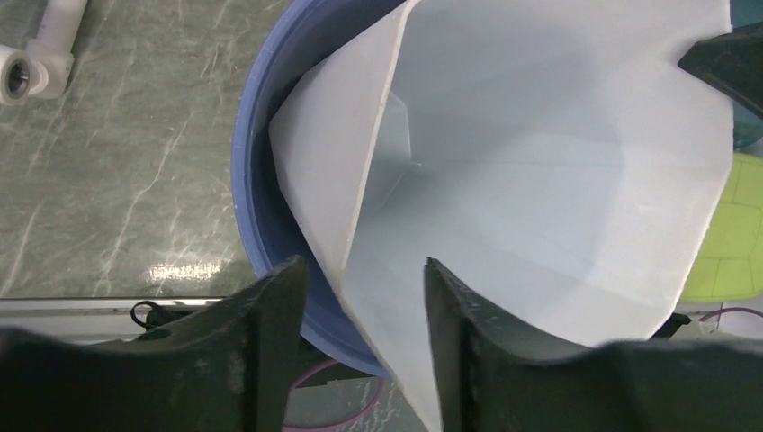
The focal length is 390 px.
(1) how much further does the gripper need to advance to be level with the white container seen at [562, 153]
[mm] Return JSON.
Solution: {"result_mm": 117}
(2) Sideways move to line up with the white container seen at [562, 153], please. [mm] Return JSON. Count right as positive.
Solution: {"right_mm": 127}
